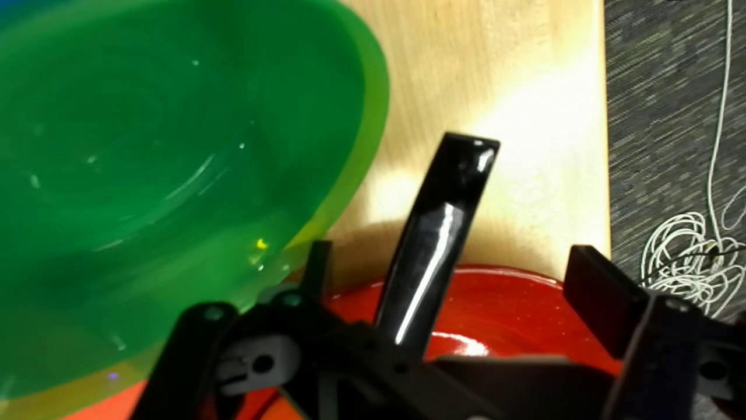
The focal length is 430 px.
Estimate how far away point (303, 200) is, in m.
0.163
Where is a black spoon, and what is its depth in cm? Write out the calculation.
Position in the image: (434, 251)
Opposite edges: (403, 229), (461, 251)
Size in the image = √((461 − 403)² + (251 − 229)²) = 62 px
Actual size ≈ 1.7 cm
Depth = focal length × actual size / size in the image = 430 × 1.7 / 62 = 11.8 cm
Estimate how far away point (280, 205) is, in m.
0.162
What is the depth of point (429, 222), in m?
0.116
